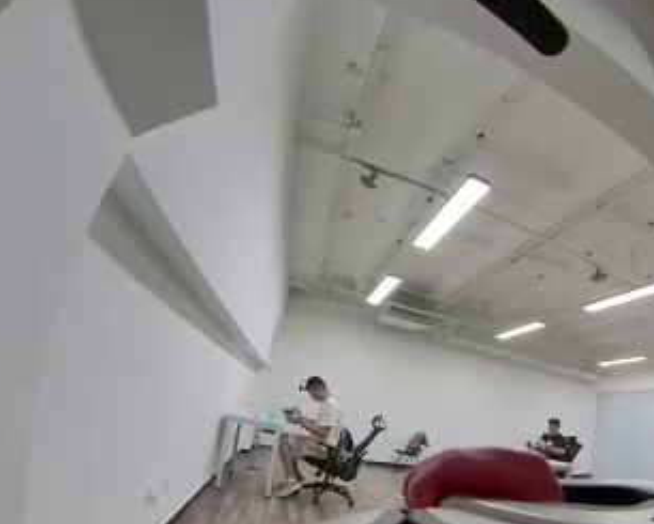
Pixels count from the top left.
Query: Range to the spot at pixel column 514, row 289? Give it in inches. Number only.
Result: 171.2
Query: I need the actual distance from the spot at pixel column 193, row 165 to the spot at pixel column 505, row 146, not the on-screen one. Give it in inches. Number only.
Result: 93.7
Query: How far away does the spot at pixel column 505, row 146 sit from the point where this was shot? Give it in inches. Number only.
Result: 96.2
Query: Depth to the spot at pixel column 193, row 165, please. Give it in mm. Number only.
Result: 1139
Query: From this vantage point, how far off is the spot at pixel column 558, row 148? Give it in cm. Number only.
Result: 225.1
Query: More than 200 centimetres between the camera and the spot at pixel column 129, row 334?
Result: no
